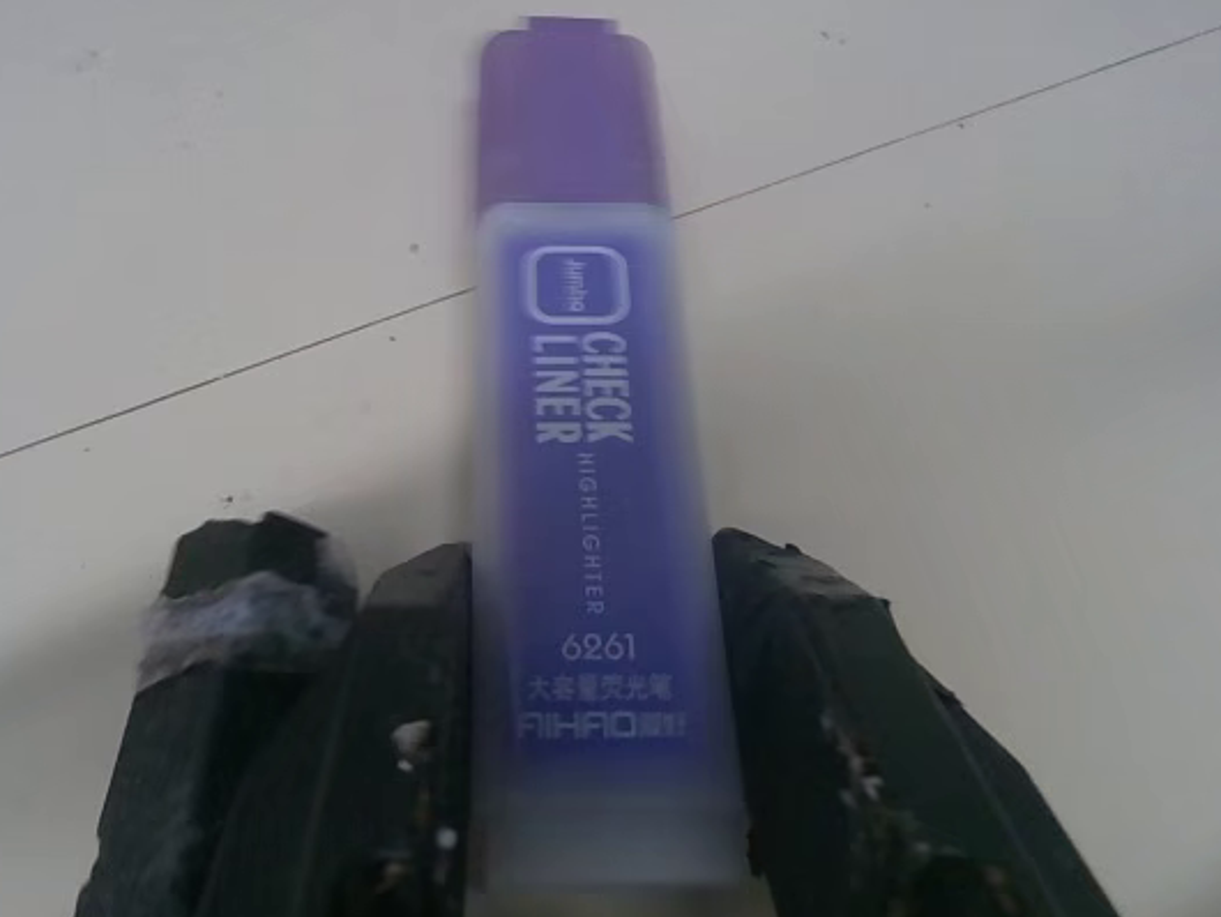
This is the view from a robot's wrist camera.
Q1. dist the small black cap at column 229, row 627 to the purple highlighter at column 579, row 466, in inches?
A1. 1.4

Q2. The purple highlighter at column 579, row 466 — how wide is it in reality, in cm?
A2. 2.2

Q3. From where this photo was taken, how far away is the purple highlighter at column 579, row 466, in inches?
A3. 3.6

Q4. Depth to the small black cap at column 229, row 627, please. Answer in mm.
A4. 82

